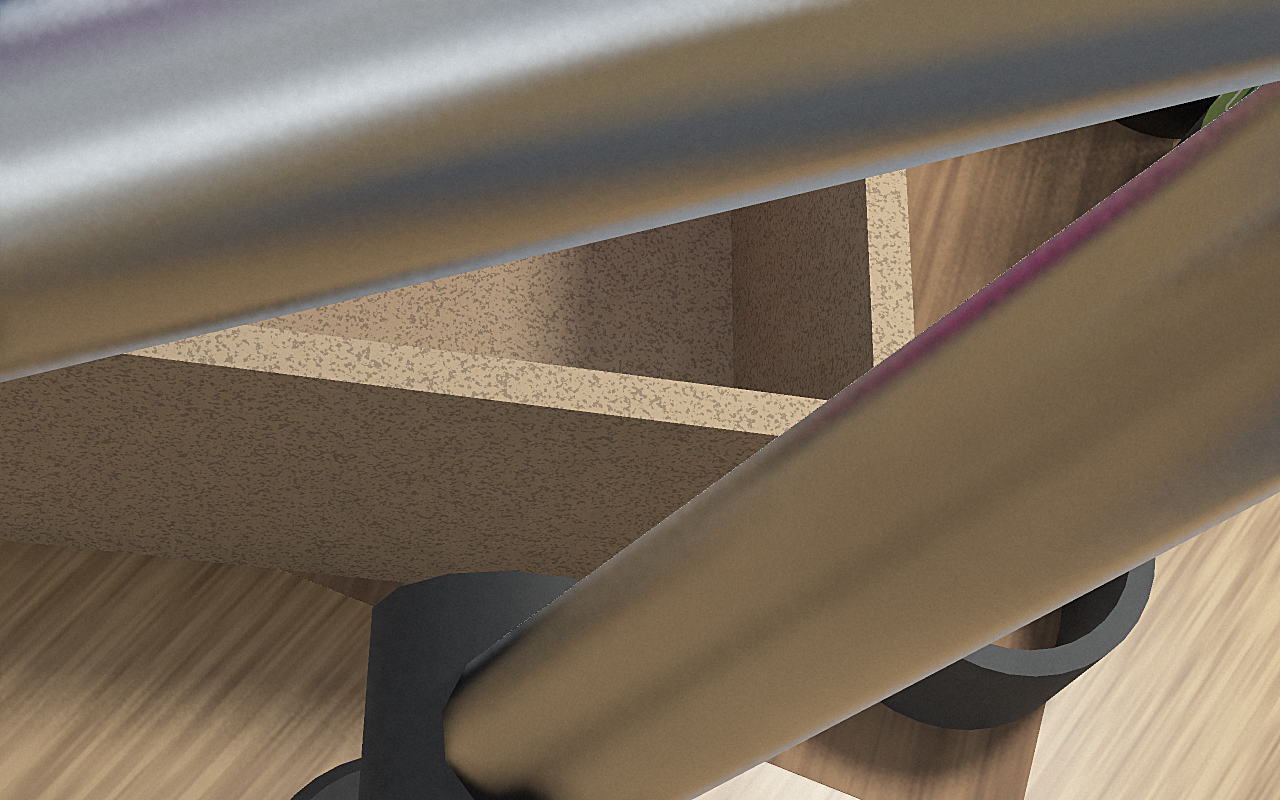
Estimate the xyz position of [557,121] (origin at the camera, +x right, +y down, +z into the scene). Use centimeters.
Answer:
(-0.7, -2.5, 21.6)

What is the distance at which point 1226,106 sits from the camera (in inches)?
29.74

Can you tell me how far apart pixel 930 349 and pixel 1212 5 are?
0.144 metres

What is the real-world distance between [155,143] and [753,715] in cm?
20.6

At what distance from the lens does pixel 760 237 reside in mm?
718

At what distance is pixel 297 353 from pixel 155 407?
0.133 feet

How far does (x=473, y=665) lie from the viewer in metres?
0.477

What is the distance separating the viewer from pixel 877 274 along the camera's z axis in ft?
2.019

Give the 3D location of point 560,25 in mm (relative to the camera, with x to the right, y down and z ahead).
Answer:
(-7, -33, 211)

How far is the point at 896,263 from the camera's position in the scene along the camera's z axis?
61.8cm

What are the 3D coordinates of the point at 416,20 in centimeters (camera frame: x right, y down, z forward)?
(-2.0, -3.4, 21.4)

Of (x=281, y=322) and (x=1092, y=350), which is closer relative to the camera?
(x=1092, y=350)

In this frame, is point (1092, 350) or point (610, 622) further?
point (610, 622)

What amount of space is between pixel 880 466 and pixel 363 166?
0.147 metres

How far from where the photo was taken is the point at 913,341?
13.98 inches

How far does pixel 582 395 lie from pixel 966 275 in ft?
0.763

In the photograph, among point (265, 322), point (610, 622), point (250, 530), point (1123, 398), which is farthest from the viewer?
point (265, 322)

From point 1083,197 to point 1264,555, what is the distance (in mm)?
135

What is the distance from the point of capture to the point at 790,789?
0.678 m

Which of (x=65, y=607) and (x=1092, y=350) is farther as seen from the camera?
(x=65, y=607)

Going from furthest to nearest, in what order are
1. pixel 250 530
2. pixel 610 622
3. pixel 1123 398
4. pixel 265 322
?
pixel 265 322 → pixel 250 530 → pixel 610 622 → pixel 1123 398

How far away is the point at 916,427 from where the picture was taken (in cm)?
34.3

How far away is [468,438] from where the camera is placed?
58.9 cm
